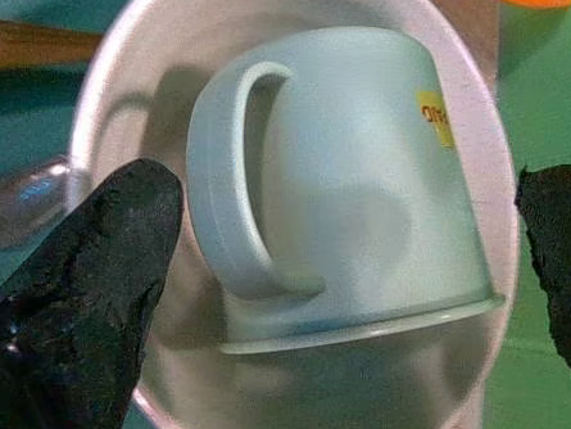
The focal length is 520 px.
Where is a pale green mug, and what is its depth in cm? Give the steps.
Pixel: (343, 177)
Edges: (289, 36), (364, 337)
Apparent span = sqrt((364 - 289)^2 + (337 - 36)^2) = 310 px
Real span: about 6.9 cm
Depth = focal length * real span / apparent span = 520 * 6.9 / 310 = 11.6 cm
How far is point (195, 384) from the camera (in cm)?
12.6
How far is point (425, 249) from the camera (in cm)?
11.9
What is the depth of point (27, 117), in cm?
14.3
